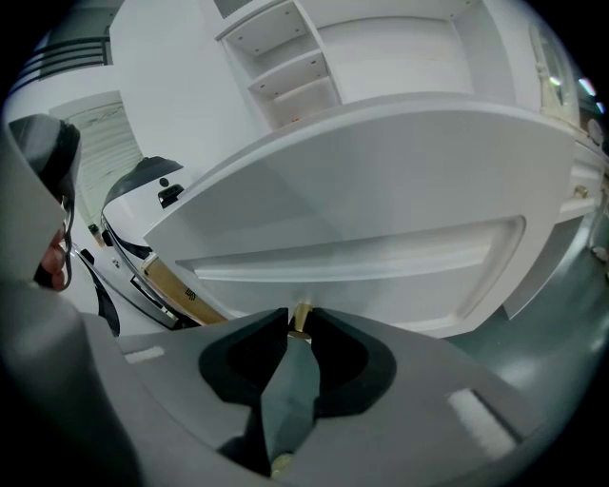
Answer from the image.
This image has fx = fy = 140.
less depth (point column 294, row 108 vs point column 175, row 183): point column 294, row 108
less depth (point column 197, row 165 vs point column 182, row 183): point column 182, row 183
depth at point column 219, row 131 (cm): 60.3
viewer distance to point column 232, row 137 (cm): 61.5
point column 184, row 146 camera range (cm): 68.7
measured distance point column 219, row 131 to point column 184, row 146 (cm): 34.4
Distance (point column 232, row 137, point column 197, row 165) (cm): 35.9
